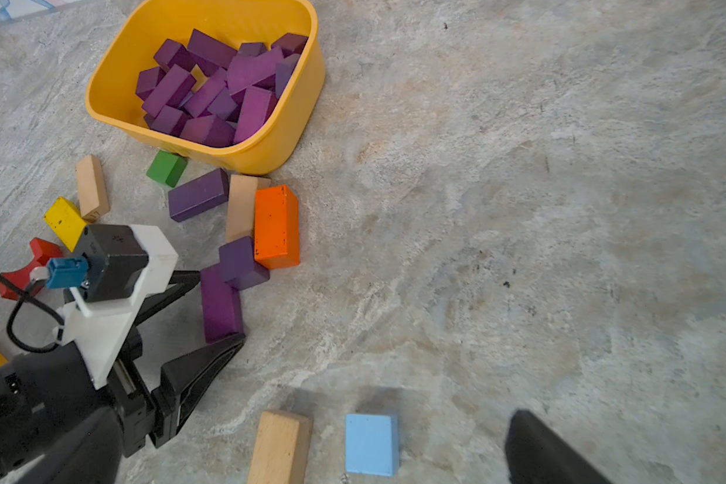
Answer left or right: which side of the hand is the purple cube @ (204, 193) on in the photo? Answer: Left.
Identify the direction, left or right, in which the yellow storage bin @ (239, 17) must move to be horizontally centred in the picture. Answer: Right.
fingertips past the purple cube @ (204, 193) after moving the gripper 200 millimetres forward? Write 1 for yes and 0 for no. Answer: 0
Down or up in the image: which way moves the gripper toward the yellow storage bin @ (239, 17)? Answer: Up.
